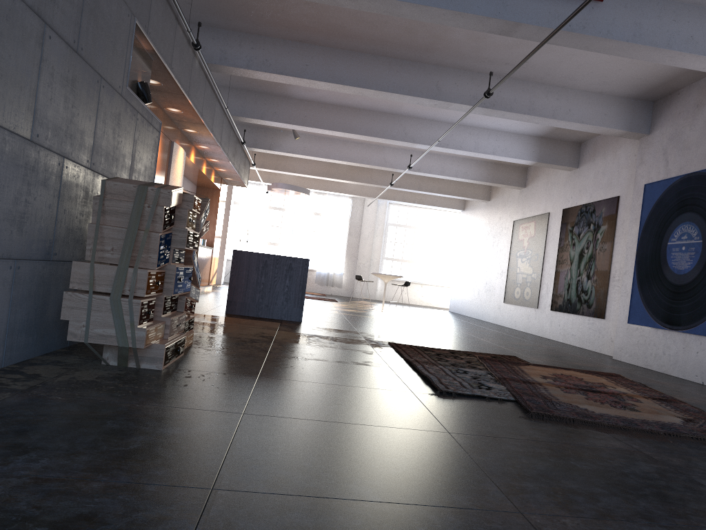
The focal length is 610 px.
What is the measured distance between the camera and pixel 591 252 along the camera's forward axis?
11.2 metres

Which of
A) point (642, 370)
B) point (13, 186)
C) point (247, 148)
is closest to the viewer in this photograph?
point (13, 186)

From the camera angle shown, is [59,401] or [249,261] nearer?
[59,401]

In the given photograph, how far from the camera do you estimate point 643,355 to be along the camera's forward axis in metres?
8.72

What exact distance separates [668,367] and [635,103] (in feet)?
13.1

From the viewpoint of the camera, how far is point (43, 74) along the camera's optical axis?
362 cm

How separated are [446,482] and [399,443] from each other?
1.74ft

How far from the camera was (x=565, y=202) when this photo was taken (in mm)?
12616

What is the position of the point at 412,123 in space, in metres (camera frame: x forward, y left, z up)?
(11.75, -0.64, 2.98)

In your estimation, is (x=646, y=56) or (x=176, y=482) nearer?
(x=176, y=482)

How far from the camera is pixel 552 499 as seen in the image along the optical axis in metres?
2.41

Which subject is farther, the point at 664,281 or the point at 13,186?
the point at 664,281

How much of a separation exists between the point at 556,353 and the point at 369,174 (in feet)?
31.8

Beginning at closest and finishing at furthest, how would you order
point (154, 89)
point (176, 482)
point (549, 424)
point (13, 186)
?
point (176, 482), point (13, 186), point (549, 424), point (154, 89)

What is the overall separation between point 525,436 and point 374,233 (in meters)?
19.9

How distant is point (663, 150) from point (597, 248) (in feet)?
8.16

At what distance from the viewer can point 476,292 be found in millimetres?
18173

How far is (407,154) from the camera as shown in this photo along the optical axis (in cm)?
1470

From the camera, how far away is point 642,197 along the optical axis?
30.4ft

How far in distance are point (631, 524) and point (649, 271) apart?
730cm

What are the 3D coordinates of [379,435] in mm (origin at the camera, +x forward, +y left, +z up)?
(3062, -3, -789)

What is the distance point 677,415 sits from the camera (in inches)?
183

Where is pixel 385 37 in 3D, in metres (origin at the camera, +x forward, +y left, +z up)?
(8.08, -0.09, 3.18)
